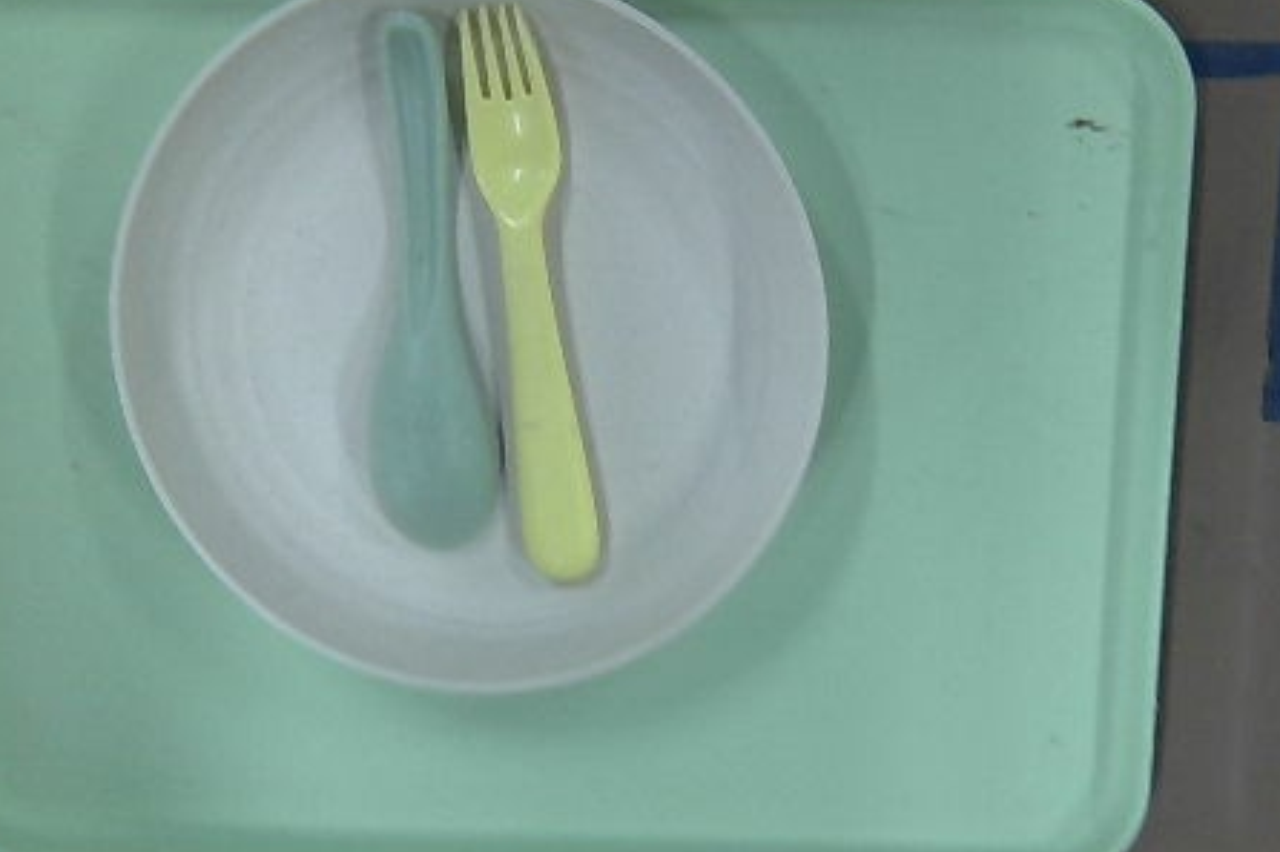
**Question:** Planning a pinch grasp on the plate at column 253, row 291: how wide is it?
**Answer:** 19.8 centimetres

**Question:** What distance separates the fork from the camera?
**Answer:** 36.9 centimetres

